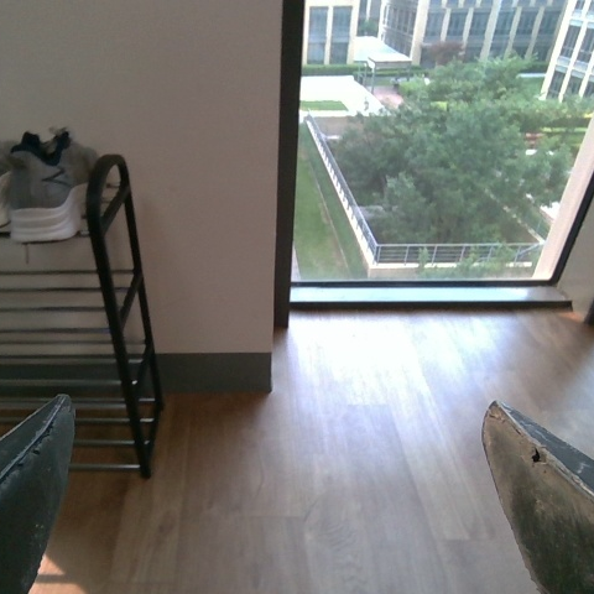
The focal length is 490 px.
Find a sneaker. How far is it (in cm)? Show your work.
Position in the image: (50, 173)
Opposite edges: (50, 240), (54, 134)
Size in pixels = sqrt((54 - 50)^2 + (240 - 134)^2) = 106 px
Actual size ≈ 15.1 cm
Distance = focal length * actual size / size in pixels = 490 * 15.1 / 106 = 69.8 cm
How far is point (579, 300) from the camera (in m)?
1.354
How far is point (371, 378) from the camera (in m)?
1.163
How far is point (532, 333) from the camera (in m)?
1.313
